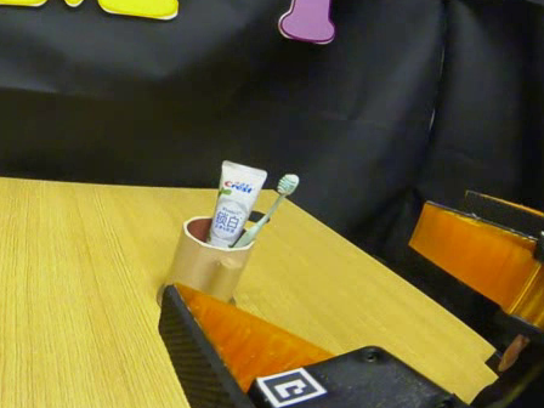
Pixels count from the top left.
i need the depth for pixel column 89, row 183
Report lengths in m. Roughly is fine. Just the number.
=> 0.63
i need the depth for pixel column 239, row 166
Report lengths in m. Roughly is fine. Just the number.
=> 0.41
i need the depth for pixel column 153, row 258
Report lengths in m. Roughly is fine. Just the number.
=> 0.50
i need the depth for pixel column 74, row 211
Report lengths in m. Roughly is fine. Just the number.
=> 0.53
i need the depth for pixel column 29, row 253
Report lengths in m. Roughly is fine. Just the number.
=> 0.39
i need the depth for pixel column 1, row 338
Report lengths in m. Roughly is fine. Just the number.
=> 0.27
